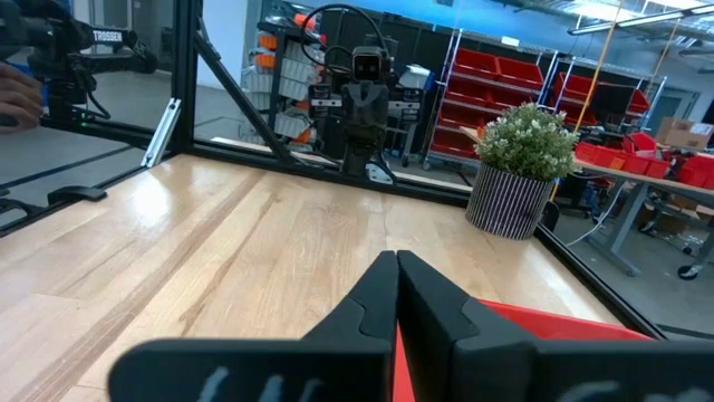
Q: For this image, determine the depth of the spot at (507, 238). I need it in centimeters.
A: roughly 60.9 centimeters
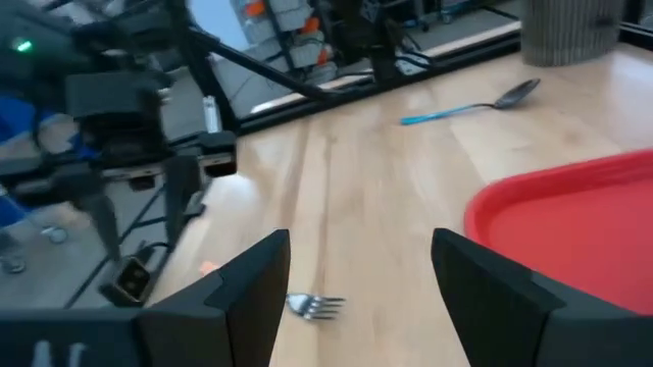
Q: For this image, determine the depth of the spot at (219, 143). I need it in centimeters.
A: roughly 29.7 centimeters
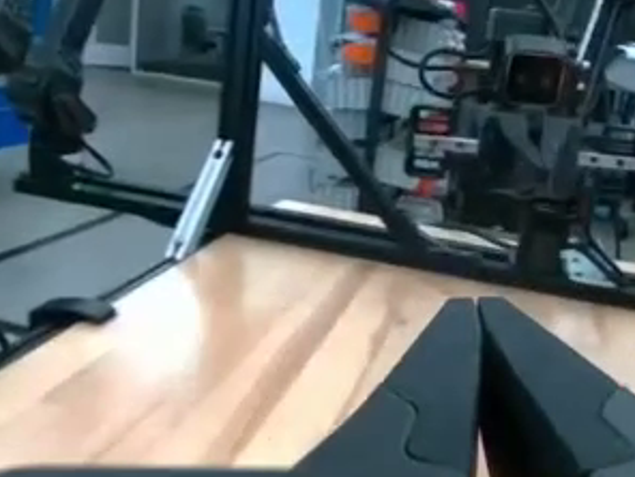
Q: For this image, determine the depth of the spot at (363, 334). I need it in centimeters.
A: roughly 56.2 centimeters
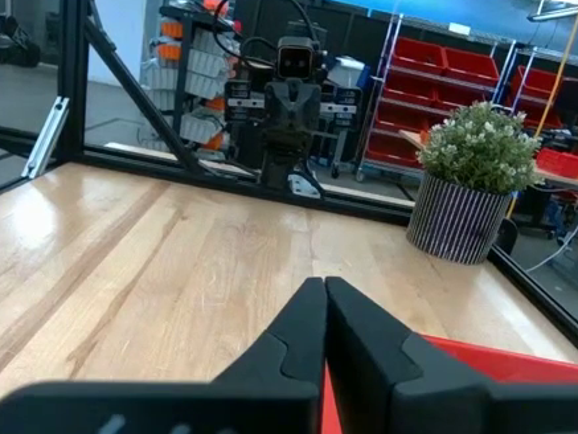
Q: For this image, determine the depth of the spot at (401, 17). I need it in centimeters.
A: roughly 324.9 centimeters
